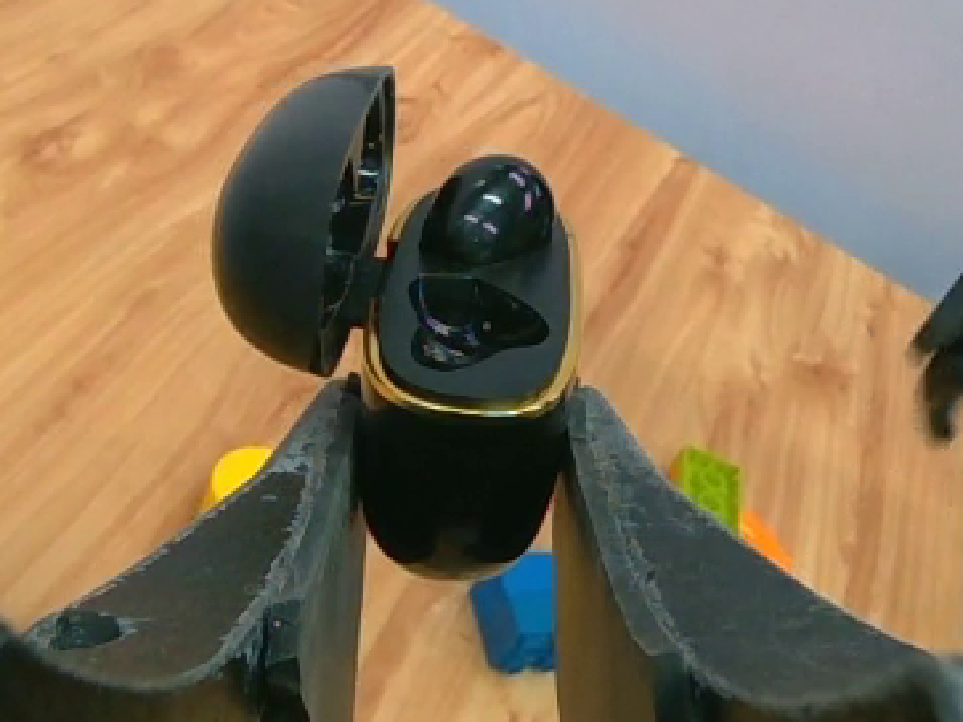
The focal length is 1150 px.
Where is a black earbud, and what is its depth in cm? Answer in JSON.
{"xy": [492, 216], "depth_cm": 12.0}
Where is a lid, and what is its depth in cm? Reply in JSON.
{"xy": [303, 189], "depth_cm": 11.4}
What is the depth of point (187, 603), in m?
0.08
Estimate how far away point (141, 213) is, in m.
0.60
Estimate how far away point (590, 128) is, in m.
0.85
